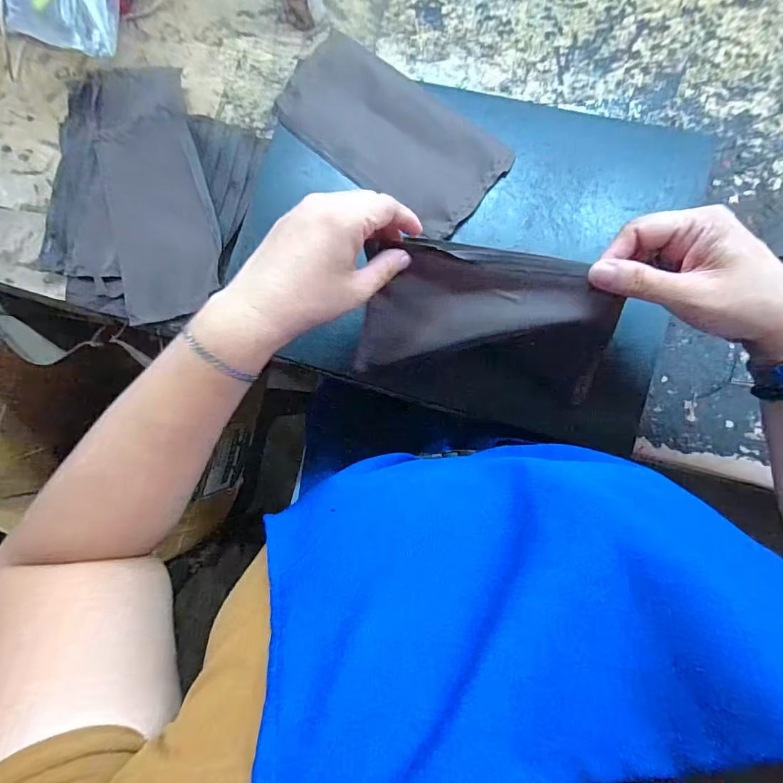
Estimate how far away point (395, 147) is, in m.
0.410
